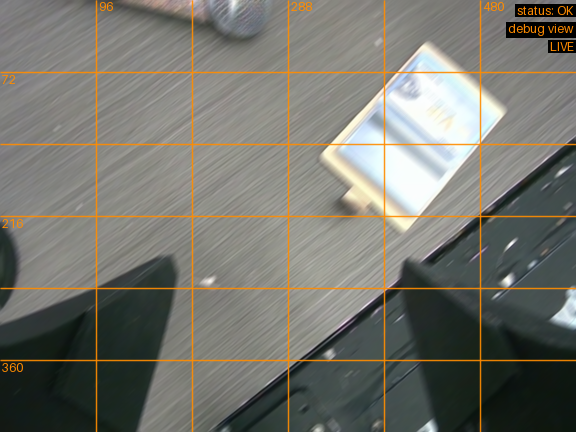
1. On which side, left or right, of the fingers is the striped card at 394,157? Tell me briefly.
The answer is right.
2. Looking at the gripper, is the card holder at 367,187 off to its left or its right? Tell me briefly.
Right, I think.
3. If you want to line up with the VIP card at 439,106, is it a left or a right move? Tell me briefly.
Right, no doubt.
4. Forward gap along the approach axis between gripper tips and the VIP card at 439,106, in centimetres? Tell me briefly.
Still 22.9 centimeters.
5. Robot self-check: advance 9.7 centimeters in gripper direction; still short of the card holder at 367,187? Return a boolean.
true
